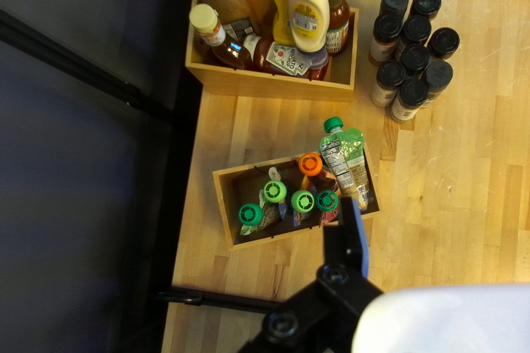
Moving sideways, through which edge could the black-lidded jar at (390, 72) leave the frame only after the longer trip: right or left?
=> Left
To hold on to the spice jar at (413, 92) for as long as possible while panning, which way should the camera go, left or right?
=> Right
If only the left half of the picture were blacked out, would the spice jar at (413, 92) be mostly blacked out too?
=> No
